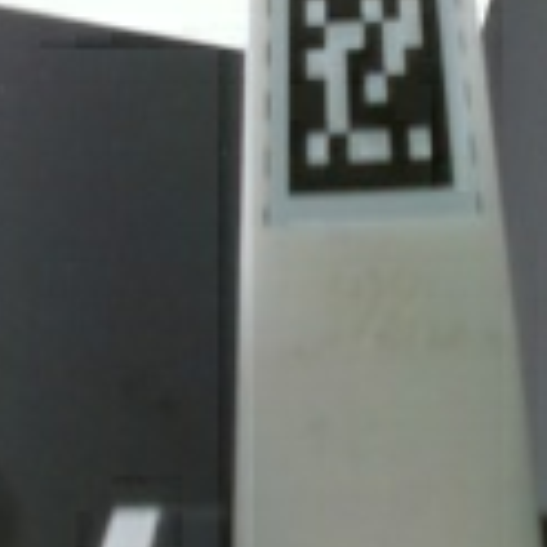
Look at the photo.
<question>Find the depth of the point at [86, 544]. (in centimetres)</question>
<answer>33 cm</answer>
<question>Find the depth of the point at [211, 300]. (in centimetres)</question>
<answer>26 cm</answer>
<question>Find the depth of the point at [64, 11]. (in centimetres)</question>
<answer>17 cm</answer>
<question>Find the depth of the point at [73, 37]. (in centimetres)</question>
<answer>20 cm</answer>
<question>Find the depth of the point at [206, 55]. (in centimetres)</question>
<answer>21 cm</answer>
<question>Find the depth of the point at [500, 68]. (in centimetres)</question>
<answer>21 cm</answer>
